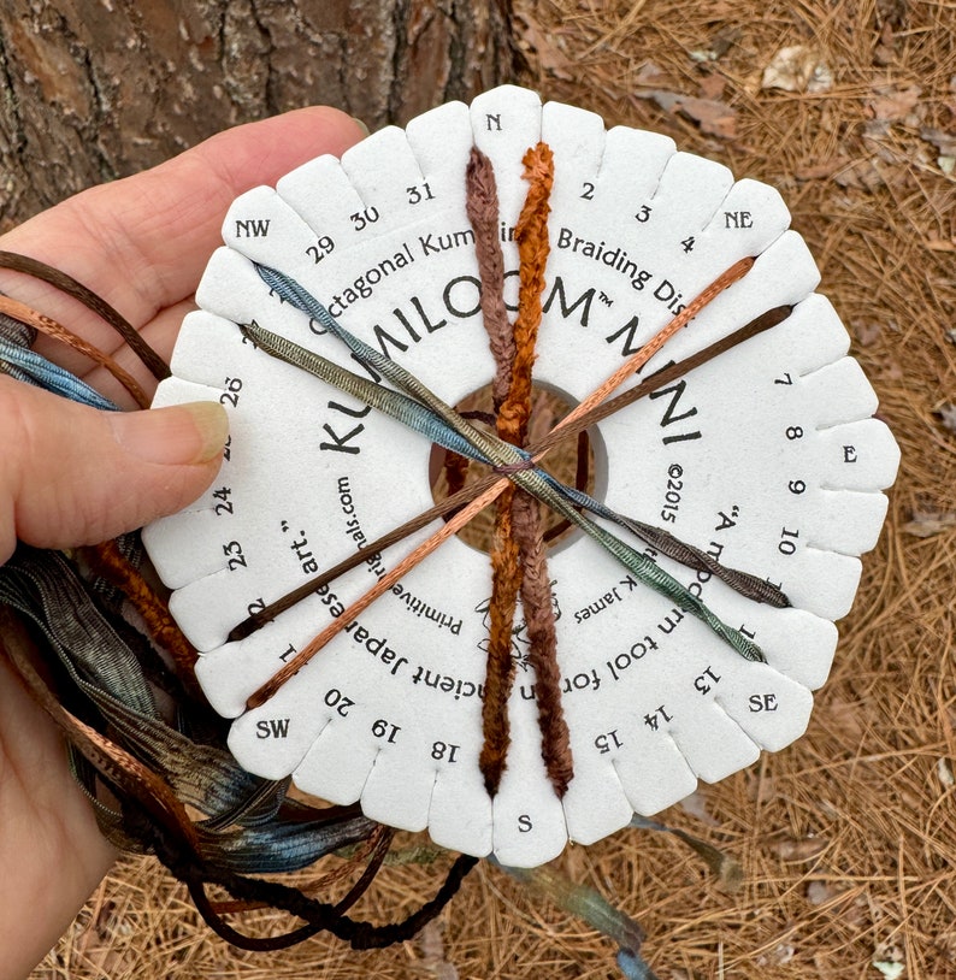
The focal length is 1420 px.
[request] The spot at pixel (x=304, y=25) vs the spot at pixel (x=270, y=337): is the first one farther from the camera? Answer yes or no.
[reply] Yes.
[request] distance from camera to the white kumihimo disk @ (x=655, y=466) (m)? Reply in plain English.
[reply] Roughly 0.199 metres.
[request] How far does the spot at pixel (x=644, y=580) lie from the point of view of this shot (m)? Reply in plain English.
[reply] It's roughly 0.199 metres from the lens.
